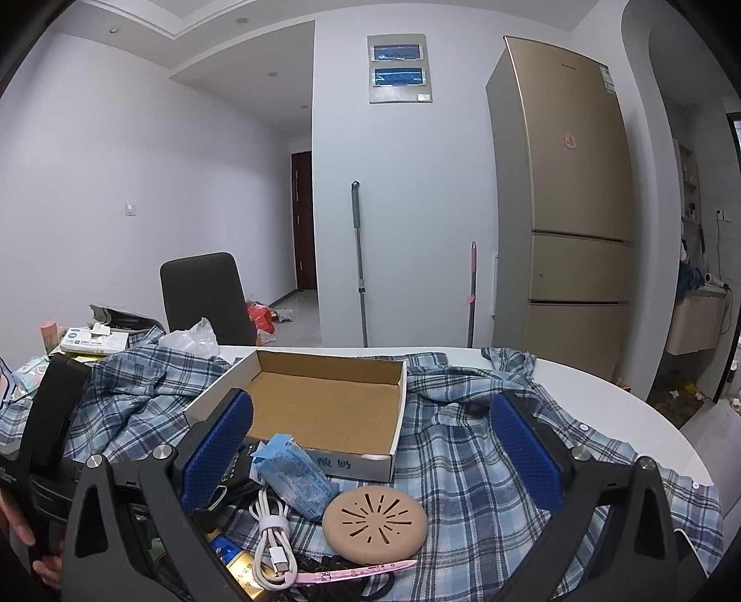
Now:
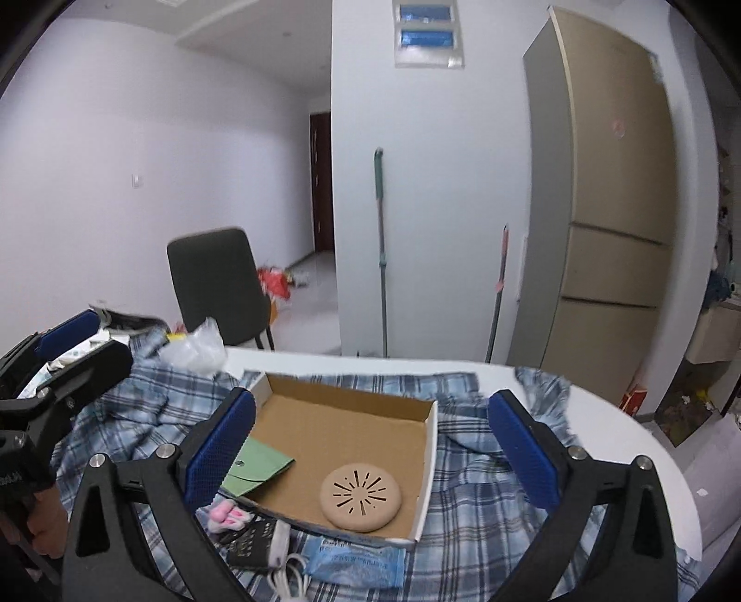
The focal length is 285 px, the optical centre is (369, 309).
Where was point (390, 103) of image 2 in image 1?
[365, 138]
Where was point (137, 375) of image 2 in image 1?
[138, 353]
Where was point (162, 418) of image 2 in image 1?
[159, 389]
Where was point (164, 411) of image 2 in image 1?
[161, 383]
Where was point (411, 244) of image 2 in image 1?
[388, 269]
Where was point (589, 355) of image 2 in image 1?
[565, 355]
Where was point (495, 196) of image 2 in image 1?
[464, 219]
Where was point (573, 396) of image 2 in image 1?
[539, 364]
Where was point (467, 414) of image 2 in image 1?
[435, 374]
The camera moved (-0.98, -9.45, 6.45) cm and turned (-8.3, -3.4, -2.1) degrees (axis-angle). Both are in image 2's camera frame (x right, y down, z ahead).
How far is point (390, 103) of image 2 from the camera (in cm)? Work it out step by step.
Same point in image 1: (365, 138)
Lens distortion: too large to triangulate
Estimated depth ≈ 107.0 cm
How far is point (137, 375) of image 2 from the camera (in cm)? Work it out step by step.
Same point in image 1: (138, 353)
Lens distortion: too large to triangulate
Estimated depth ≈ 31.4 cm
